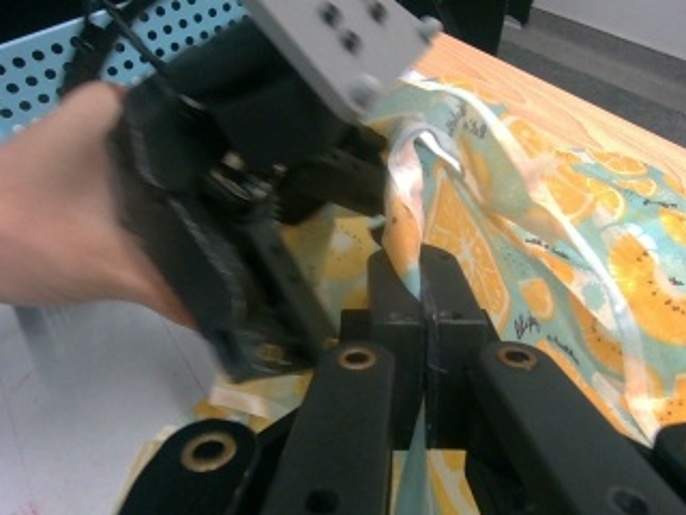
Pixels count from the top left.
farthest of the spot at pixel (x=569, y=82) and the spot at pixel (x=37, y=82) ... The spot at pixel (x=569, y=82).
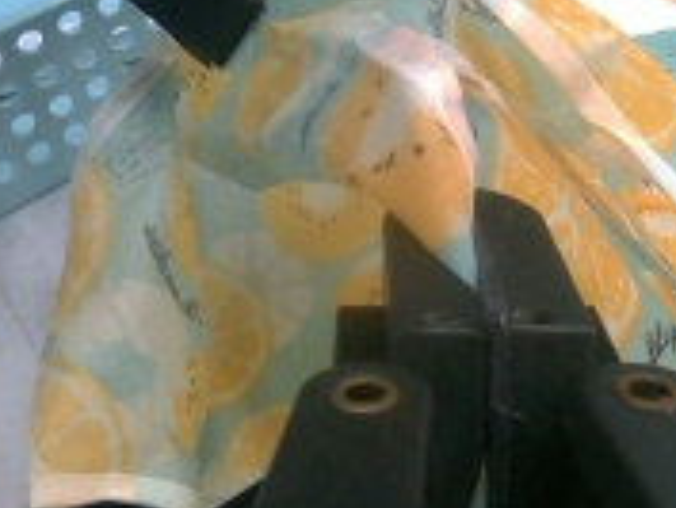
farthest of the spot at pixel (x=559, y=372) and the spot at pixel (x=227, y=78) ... The spot at pixel (x=227, y=78).
